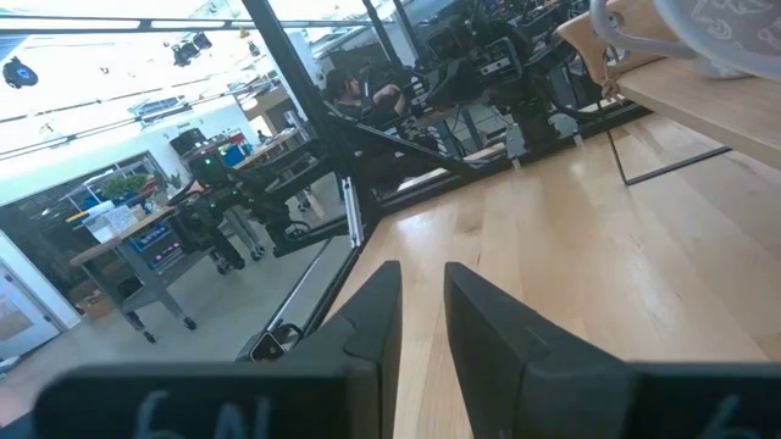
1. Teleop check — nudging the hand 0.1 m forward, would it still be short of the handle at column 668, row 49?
Yes
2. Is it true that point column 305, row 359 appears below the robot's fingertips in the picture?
Yes
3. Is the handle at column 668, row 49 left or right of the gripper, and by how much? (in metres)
Right by 0.165 m
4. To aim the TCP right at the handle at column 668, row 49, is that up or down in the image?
Up
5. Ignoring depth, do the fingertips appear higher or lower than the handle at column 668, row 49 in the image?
Lower
